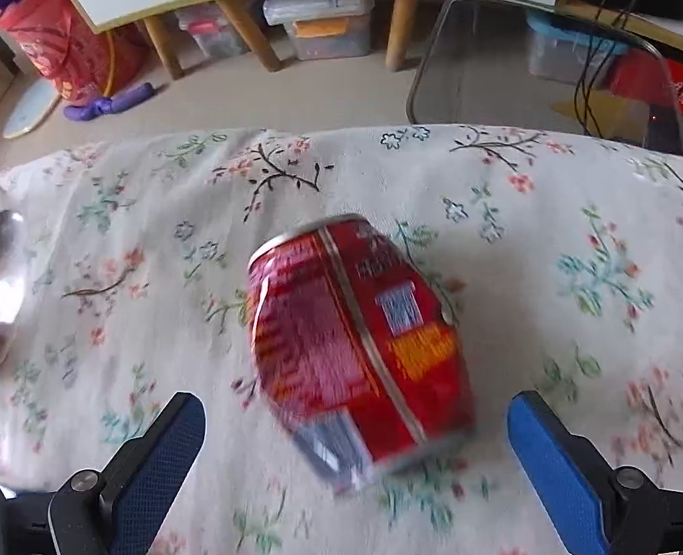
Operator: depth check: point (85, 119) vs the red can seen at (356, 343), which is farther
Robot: Point (85, 119).
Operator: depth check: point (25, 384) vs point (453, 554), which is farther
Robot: Point (25, 384).
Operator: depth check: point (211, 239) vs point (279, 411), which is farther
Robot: Point (211, 239).
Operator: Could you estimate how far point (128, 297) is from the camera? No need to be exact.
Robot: 18 centimeters.
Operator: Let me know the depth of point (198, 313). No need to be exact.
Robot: 17 centimeters.
